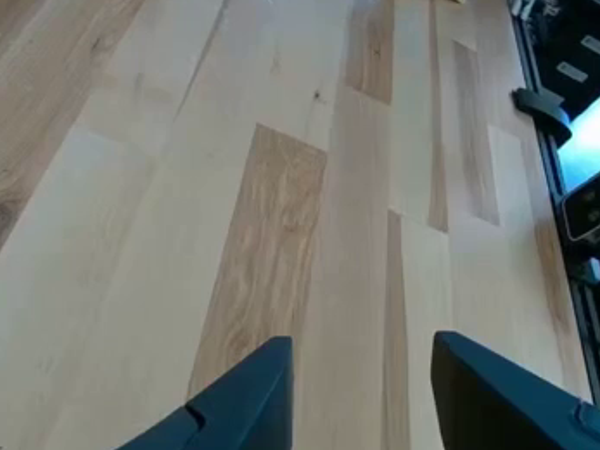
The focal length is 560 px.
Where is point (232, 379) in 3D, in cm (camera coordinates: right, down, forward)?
(-1.0, 2.3, 8.2)

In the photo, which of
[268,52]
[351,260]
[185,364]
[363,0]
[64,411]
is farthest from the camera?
[363,0]

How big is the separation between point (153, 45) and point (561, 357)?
307mm

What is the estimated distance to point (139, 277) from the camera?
0.247 metres

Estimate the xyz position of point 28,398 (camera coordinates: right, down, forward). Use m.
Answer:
(-0.098, 0.063, 0.201)

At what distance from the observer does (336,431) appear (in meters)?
0.242

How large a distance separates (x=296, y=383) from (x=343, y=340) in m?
0.036

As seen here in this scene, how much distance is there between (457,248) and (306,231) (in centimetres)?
10.4

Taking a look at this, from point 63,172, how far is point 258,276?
0.336 ft

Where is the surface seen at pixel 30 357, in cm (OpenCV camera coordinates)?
(-10.1, 5.0, 20.9)

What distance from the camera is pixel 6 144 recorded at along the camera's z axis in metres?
0.260

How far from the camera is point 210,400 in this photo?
0.246ft

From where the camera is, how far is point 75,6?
0.332 metres

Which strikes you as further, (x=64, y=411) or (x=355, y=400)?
(x=355, y=400)

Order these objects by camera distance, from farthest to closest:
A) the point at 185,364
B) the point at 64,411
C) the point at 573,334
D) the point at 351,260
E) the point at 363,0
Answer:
the point at 363,0, the point at 573,334, the point at 351,260, the point at 185,364, the point at 64,411

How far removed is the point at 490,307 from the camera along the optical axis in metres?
0.329

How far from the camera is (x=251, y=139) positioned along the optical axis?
328 mm

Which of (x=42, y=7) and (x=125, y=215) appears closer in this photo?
(x=125, y=215)

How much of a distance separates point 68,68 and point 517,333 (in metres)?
0.292

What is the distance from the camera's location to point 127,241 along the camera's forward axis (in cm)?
25.5

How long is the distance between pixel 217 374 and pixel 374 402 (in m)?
0.077

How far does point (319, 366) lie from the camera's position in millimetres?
258

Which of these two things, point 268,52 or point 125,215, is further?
point 268,52
